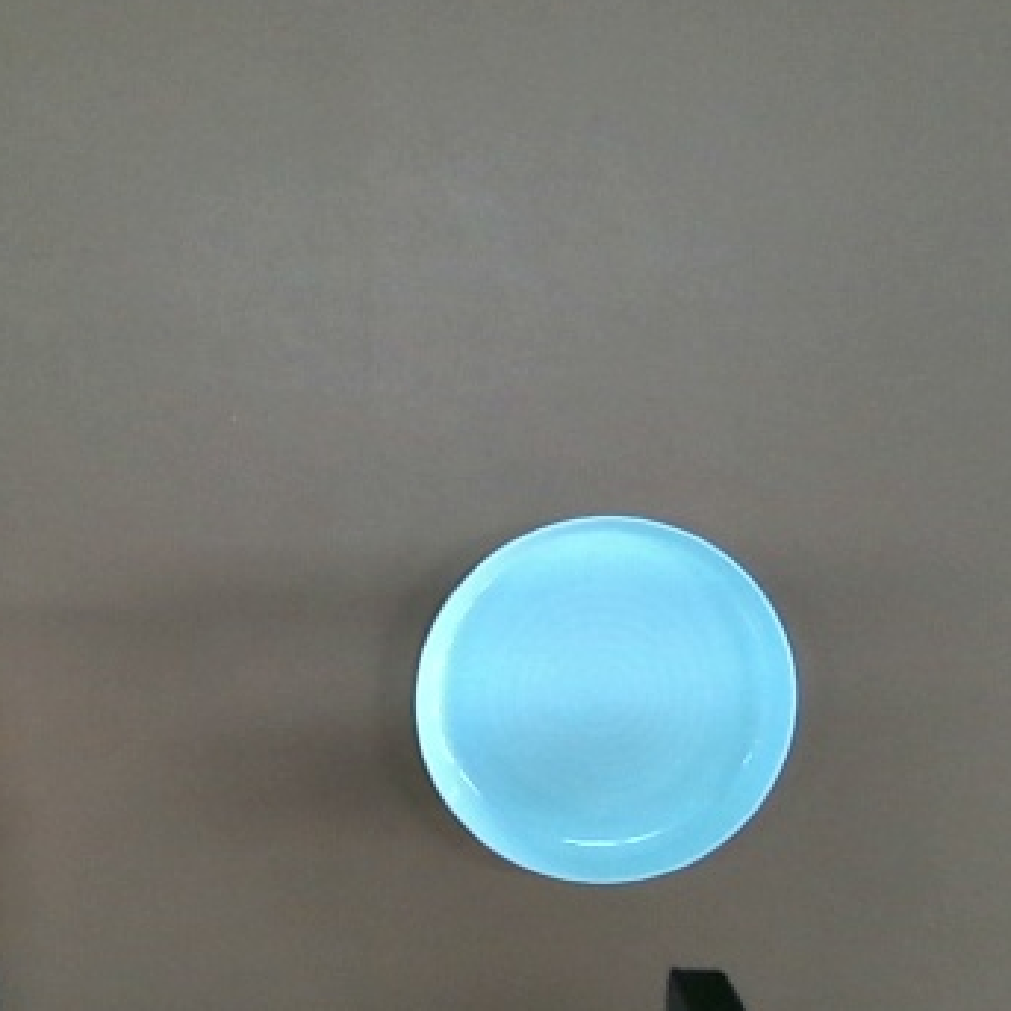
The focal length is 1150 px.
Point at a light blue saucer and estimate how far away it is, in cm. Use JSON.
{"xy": [608, 670], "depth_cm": 56.9}
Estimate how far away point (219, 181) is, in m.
0.54
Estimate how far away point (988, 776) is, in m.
0.57
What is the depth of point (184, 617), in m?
0.57
